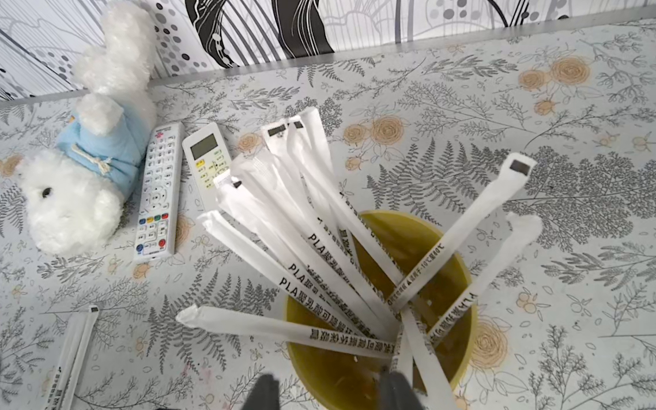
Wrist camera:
further back: pixel 5,144 or pixel 191,108 = Pixel 5,144.
further back: pixel 115,387 or pixel 603,210 = Pixel 115,387.
further back: pixel 638,149 or pixel 44,22 = Pixel 44,22.
pixel 591,403 distance from viewpoint = 12.4 inches.
